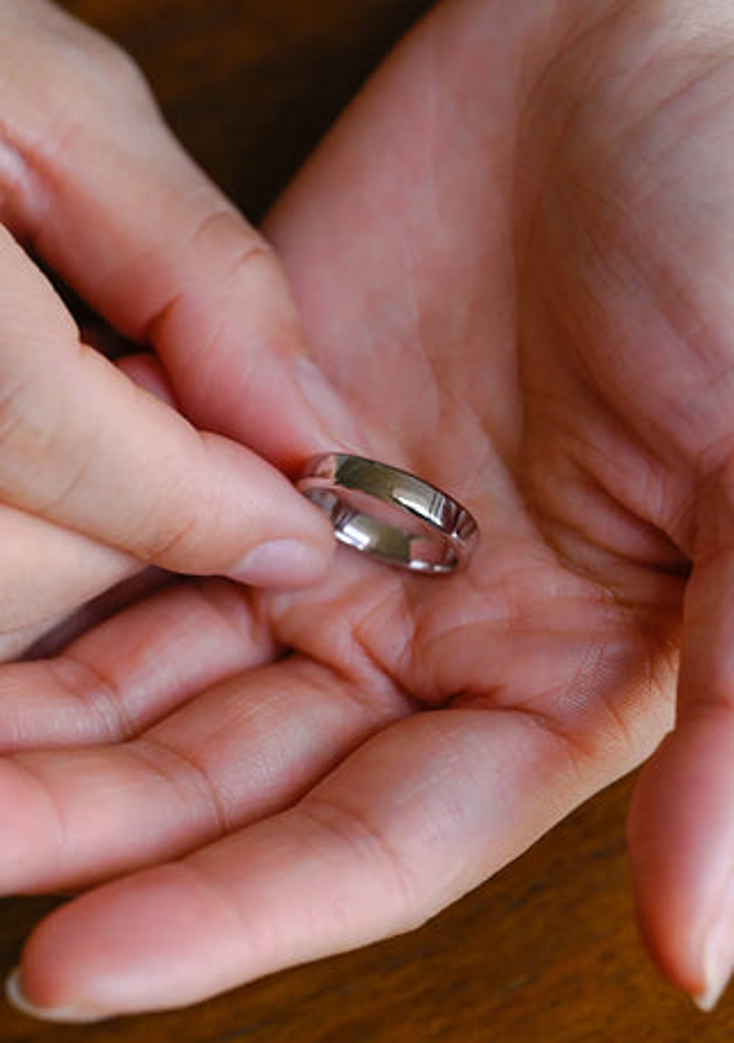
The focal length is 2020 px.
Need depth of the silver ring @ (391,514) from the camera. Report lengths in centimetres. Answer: 23.7 centimeters
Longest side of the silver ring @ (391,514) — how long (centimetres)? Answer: 2.1 centimeters
